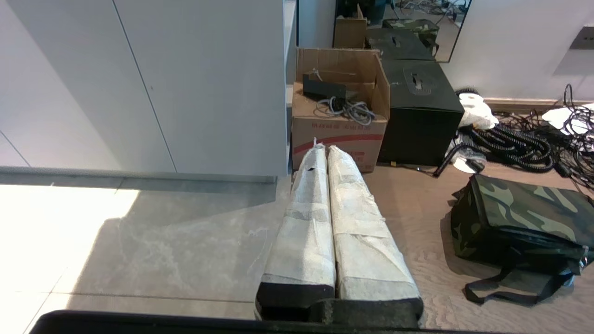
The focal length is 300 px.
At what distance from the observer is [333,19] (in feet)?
3.774

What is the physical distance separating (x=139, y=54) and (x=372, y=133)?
686 millimetres

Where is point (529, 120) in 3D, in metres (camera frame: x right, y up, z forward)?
(1.019, 0.223, 1.332)

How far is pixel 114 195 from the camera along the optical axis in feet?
3.284

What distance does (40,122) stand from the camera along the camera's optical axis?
823 mm

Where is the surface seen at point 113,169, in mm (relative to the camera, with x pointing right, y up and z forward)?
(-599, 4, 945)

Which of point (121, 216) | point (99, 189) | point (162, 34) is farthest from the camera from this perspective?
point (99, 189)

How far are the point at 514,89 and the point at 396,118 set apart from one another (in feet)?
2.479

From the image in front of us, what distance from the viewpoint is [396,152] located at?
1.102 m

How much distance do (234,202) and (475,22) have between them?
112.9cm

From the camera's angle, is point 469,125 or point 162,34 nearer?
point 162,34

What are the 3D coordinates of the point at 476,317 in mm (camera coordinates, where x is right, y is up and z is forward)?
(439, -367, 743)

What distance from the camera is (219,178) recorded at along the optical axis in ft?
3.398

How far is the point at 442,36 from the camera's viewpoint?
3.958ft

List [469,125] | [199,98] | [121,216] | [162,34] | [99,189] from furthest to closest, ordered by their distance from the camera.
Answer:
[469,125] > [99,189] > [121,216] > [199,98] > [162,34]

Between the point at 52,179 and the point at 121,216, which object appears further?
the point at 52,179

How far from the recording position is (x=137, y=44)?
65.3cm

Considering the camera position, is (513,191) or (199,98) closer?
(199,98)

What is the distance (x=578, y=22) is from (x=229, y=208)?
1.472 m

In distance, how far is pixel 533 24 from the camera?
45.29 inches

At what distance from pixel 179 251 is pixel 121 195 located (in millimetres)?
333

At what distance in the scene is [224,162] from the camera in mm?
898

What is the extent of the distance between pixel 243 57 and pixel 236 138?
0.239 m
